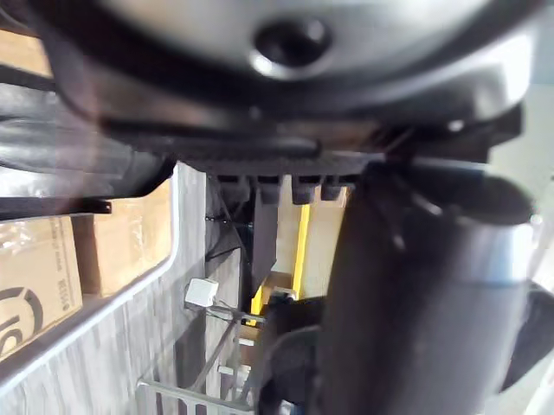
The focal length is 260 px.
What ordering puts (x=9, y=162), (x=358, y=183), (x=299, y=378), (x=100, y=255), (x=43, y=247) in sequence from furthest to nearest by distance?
(x=100, y=255)
(x=43, y=247)
(x=9, y=162)
(x=299, y=378)
(x=358, y=183)

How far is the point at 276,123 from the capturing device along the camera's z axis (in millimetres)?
48

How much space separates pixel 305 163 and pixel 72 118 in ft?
1.009

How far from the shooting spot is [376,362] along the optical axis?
0.054m

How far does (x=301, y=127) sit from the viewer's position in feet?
0.160

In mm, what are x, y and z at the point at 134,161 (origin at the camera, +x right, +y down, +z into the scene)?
(-209, -82, 348)

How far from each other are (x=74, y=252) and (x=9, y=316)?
0.288 ft

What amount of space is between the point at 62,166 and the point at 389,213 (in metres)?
0.330

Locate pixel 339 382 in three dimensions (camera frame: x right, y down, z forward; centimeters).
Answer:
(1.3, 3.9, 6.2)

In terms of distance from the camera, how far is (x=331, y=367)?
64mm

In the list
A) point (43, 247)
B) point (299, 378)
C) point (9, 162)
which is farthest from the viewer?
point (43, 247)

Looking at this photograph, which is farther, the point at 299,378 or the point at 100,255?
the point at 100,255

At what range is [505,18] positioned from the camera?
35 mm

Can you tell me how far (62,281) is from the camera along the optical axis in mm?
308

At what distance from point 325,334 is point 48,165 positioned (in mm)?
314

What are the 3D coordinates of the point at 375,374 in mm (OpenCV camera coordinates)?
(19, 33, 55)

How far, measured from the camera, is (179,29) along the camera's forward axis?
37mm

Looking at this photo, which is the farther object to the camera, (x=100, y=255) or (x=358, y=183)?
(x=100, y=255)

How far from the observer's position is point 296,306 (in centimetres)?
18.6

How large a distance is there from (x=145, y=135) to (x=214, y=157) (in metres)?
0.017

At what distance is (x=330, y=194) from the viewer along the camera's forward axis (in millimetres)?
113

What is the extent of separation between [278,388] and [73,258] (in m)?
0.303
